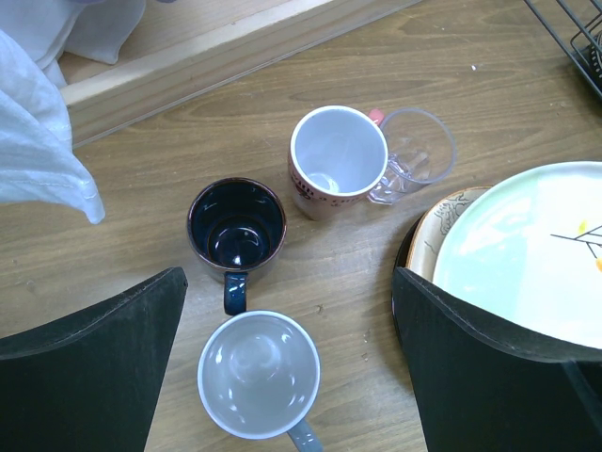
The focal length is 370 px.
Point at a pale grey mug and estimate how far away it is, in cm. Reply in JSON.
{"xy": [258, 377], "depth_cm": 27.6}
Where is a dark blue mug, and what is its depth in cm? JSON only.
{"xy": [237, 220], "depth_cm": 29.6}
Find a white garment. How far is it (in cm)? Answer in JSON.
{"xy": [40, 169], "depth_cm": 13.4}
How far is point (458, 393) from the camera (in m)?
0.087
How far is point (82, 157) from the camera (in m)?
0.314
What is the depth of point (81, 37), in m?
0.322
